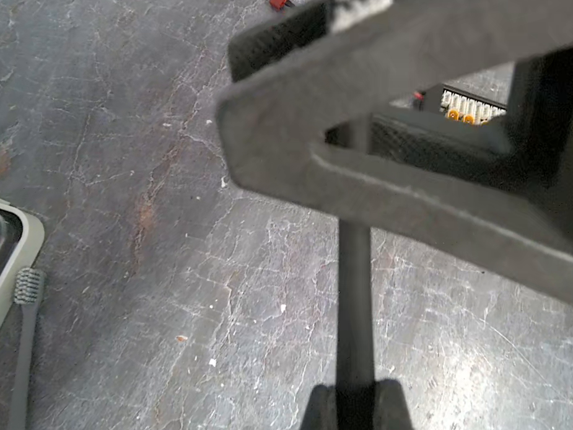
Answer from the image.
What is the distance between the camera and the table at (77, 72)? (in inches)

13.2 inches

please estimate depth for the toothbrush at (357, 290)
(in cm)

9.4 centimetres

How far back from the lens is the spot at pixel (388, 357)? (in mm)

289 millimetres

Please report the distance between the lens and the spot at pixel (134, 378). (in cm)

28.5 centimetres

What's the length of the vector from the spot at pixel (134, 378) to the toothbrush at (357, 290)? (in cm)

23.2 centimetres

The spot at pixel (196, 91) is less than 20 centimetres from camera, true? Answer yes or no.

no

